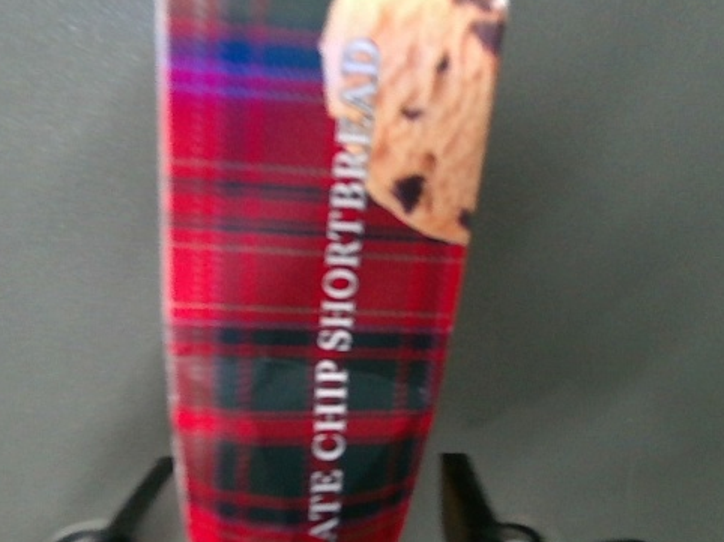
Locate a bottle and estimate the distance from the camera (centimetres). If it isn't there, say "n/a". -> n/a
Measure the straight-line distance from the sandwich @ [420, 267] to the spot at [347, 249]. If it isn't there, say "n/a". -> n/a
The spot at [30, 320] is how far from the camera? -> 15.9 cm
